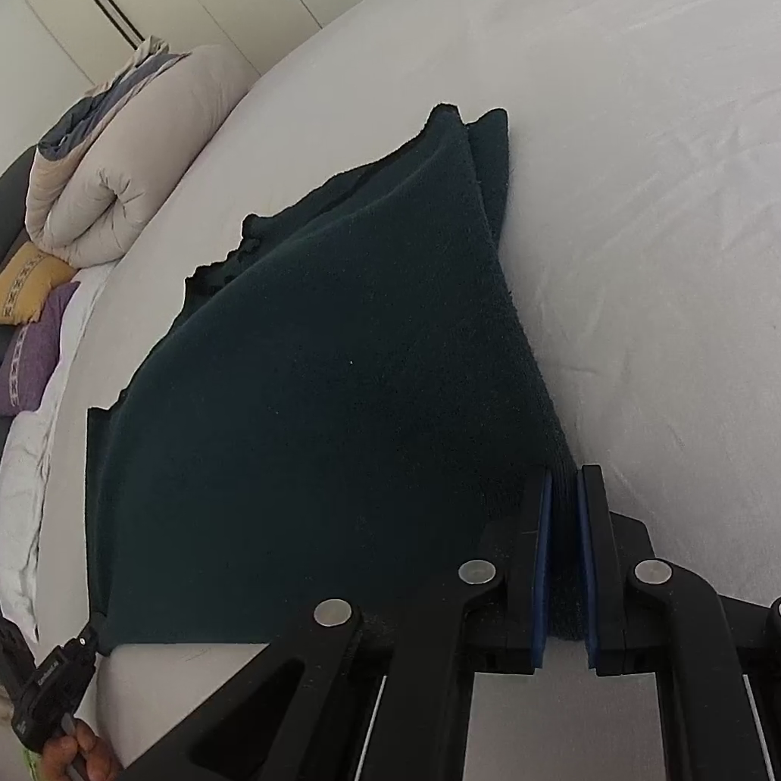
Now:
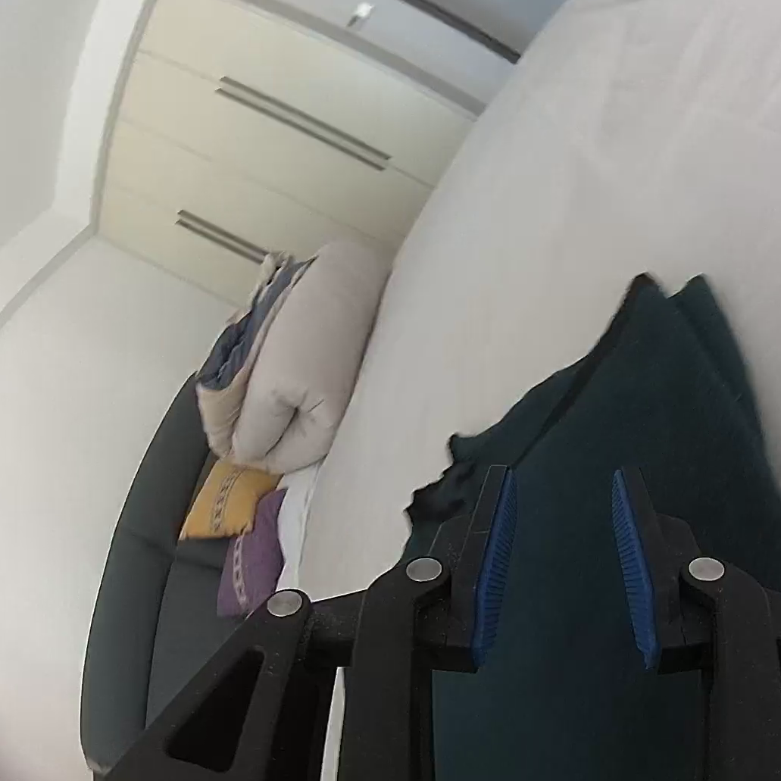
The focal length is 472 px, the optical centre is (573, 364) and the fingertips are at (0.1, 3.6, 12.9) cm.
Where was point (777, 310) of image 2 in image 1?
[553, 150]
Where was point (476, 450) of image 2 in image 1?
[264, 229]
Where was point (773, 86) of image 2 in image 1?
[646, 18]
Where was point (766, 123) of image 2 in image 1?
[621, 38]
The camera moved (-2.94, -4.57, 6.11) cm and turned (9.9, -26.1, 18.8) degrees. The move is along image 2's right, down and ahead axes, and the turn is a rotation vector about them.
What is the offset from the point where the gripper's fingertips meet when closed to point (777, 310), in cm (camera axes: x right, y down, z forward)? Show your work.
Match in image 1: (553, 150)
Lens distortion: too large to triangulate
Depth by eye ≈ 18.3 cm
Right of the camera ≈ 8.5 cm
Down from the camera ≈ -2.3 cm
From the fingertips = (right, down, depth) - fingertips = (8.5, -2.3, 18.3) - (0.1, 3.6, 12.9) = (8.4, -5.9, 5.4) cm
Is that point where the fingertips would close? no
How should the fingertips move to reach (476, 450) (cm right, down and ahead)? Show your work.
Match in image 1: (264, 229)
Lens distortion: too large to triangulate
Depth by eye ≈ 34.2 cm
Right of the camera ≈ -7.3 cm
Down from the camera ≈ 6.4 cm
From the fingertips = (right, down, depth) - fingertips = (-7.3, 6.4, 34.2) - (0.1, 3.6, 12.9) = (-7.4, 2.8, 21.3) cm
Is that point where the fingertips would close? no
